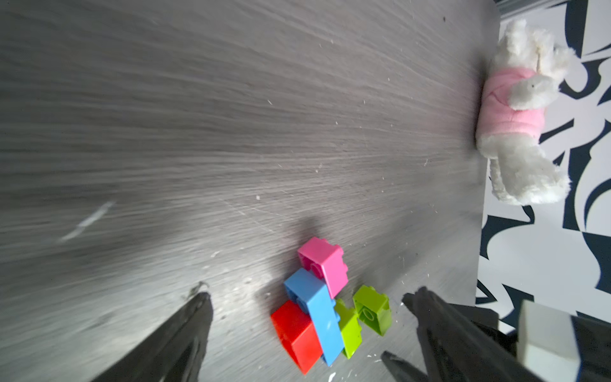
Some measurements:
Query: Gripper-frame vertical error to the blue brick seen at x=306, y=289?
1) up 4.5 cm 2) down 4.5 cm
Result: 2
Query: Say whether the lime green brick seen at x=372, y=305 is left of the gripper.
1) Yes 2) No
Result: 2
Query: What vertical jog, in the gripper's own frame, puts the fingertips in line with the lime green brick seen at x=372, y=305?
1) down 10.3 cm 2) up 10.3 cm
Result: 1
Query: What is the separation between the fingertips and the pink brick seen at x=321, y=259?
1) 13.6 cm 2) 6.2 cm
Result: 2
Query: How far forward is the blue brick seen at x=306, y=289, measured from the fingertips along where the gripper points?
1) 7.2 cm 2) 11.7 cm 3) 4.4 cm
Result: 3
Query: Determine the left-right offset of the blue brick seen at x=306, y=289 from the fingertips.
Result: Left 0.2 cm.
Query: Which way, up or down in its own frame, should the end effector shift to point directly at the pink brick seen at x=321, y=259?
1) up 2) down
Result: 2
